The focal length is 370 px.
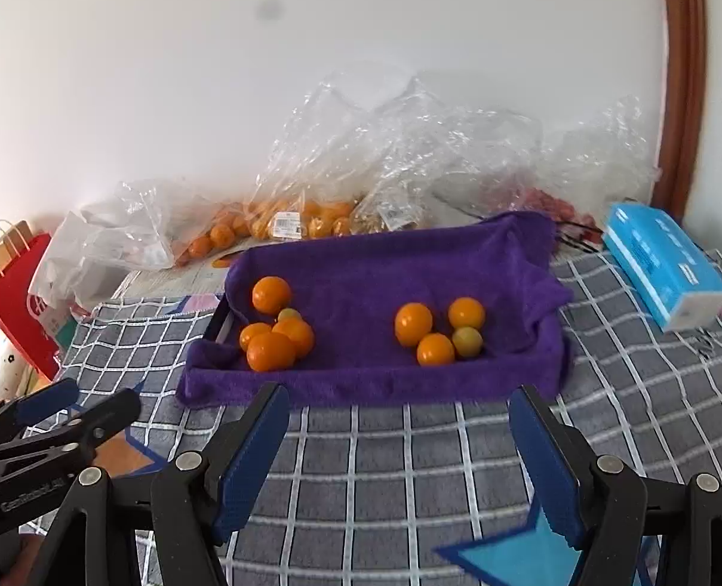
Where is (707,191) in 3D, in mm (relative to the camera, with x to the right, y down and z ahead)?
(555, -169, 379)

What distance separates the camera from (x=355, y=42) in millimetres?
435

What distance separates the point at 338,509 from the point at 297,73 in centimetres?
53.9

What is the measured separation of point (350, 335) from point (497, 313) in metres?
0.14

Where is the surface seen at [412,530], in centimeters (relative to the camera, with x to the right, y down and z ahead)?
(3.0, 15.8, 20.5)

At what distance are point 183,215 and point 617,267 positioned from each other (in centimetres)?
57.0

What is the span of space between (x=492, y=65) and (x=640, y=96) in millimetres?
264

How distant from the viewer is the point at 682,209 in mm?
452

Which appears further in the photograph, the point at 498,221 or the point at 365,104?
the point at 365,104

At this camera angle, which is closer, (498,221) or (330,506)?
(330,506)

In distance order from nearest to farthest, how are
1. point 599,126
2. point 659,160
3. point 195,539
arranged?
point 195,539, point 599,126, point 659,160

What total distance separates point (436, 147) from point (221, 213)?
349mm

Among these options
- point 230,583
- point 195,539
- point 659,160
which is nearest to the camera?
point 195,539

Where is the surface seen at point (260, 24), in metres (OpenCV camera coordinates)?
(-0.160, -0.393, 0.422)

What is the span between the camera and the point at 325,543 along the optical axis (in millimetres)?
206

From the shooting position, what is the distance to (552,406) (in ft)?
0.84

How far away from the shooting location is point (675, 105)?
374 mm

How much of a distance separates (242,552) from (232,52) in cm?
61.0

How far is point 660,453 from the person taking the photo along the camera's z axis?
189 millimetres

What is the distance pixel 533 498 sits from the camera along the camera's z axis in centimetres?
20.3

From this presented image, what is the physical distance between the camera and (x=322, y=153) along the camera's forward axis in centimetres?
48.5

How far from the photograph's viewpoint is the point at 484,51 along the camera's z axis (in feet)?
1.38

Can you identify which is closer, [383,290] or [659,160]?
[383,290]
